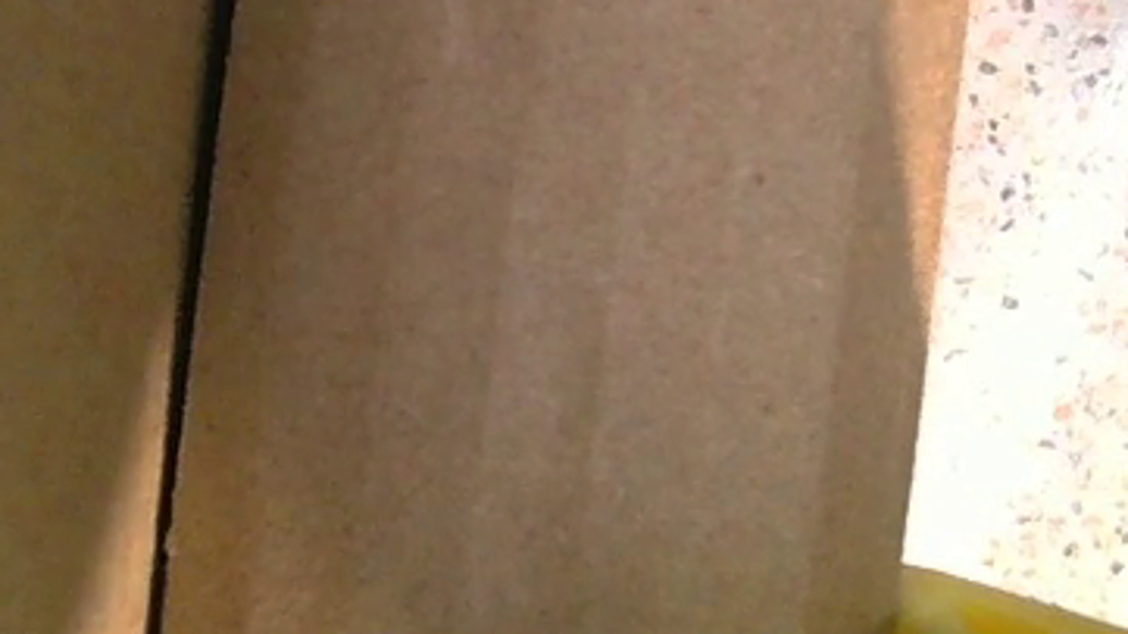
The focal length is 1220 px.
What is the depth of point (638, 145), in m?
0.077
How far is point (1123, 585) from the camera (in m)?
0.235
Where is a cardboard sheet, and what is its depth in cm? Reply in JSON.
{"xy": [588, 89], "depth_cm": 7.7}
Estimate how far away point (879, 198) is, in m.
0.077
